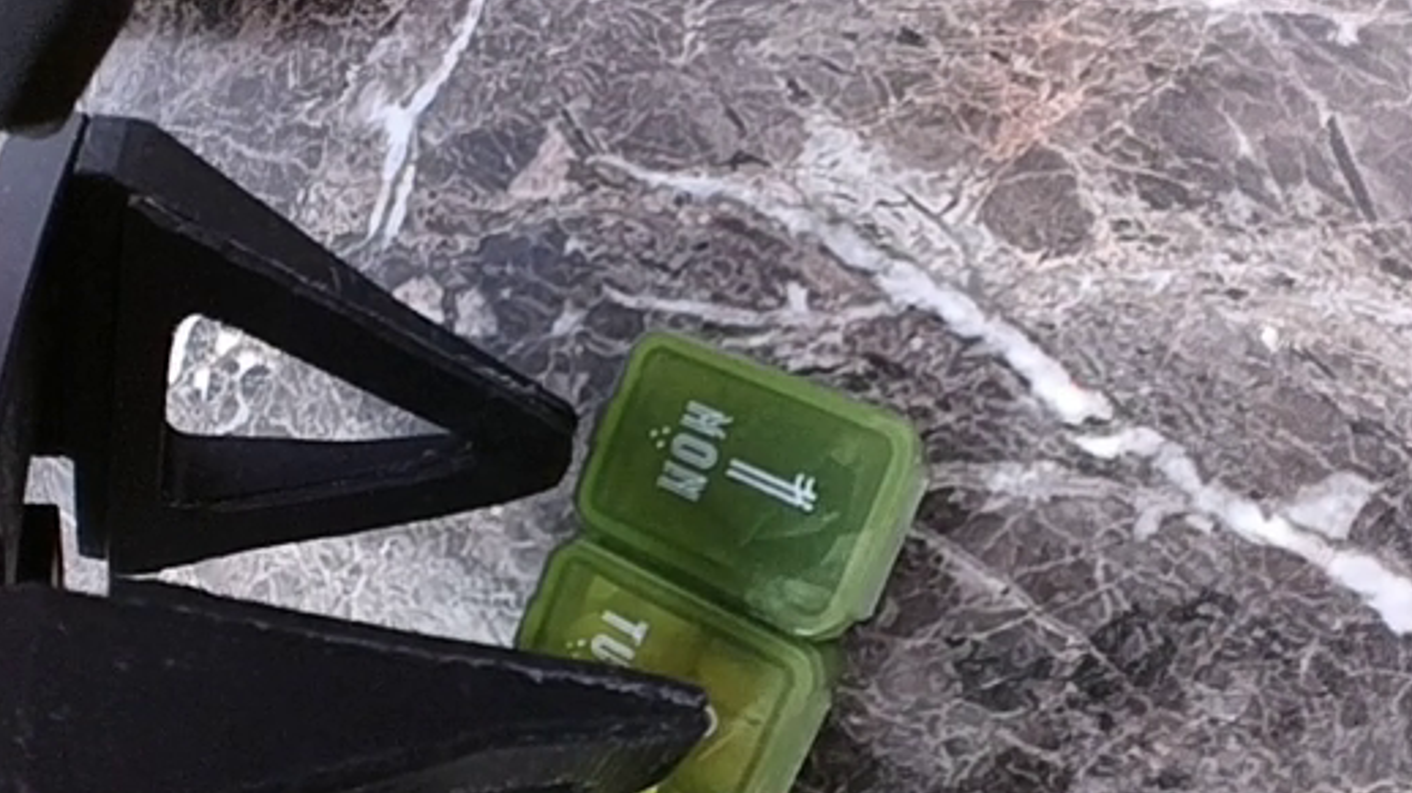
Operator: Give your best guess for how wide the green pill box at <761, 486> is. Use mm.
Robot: roughly 28mm
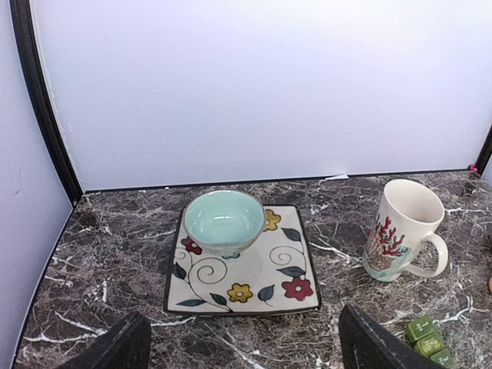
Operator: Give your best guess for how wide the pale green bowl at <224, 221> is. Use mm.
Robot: roughly 115mm
